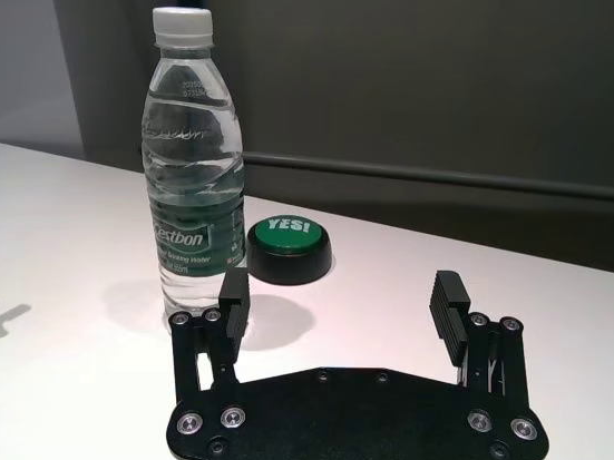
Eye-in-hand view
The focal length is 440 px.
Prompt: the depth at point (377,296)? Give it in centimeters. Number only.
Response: 40.5

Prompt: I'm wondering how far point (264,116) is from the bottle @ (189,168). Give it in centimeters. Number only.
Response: 78.1

